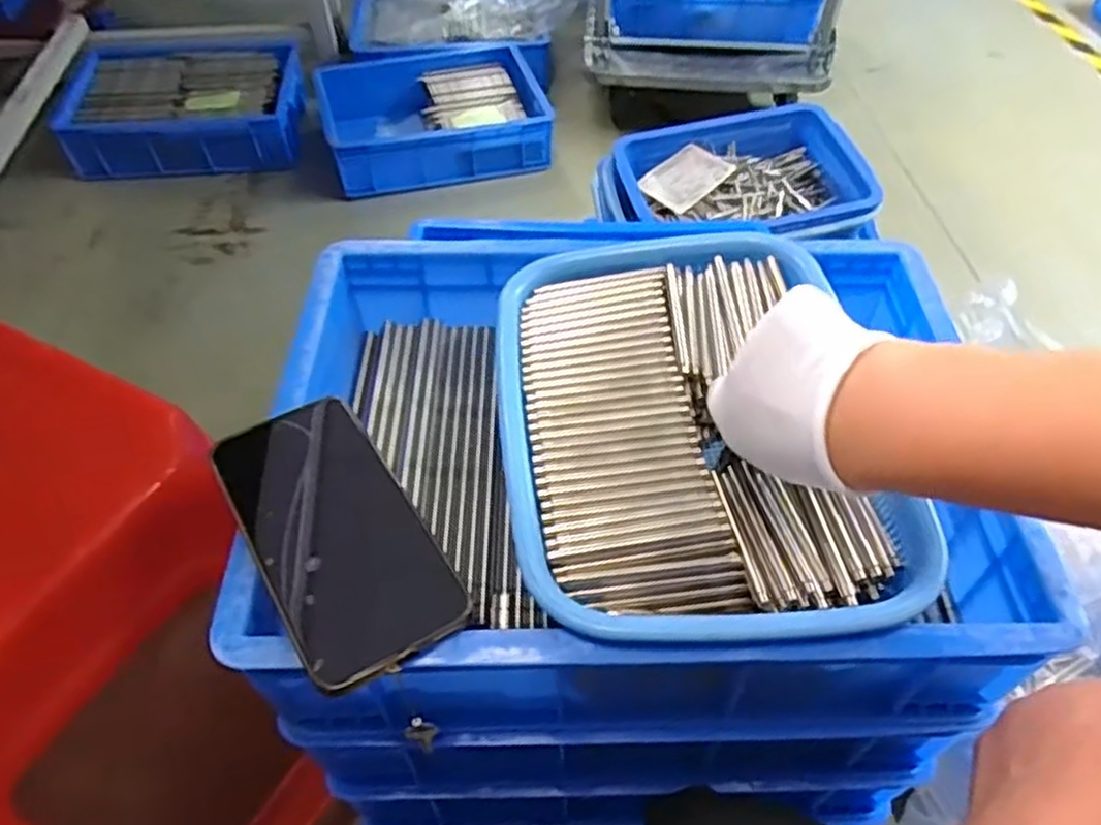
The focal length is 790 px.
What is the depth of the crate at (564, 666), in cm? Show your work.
Edges: (212, 617), (1082, 617)
Physical size ≈ 53.8 cm
Apparent size = 1082 - 212 = 870 px
Depth = focal length · physical size / apparent size = 790 · 53.8 / 870 = 48.9 cm
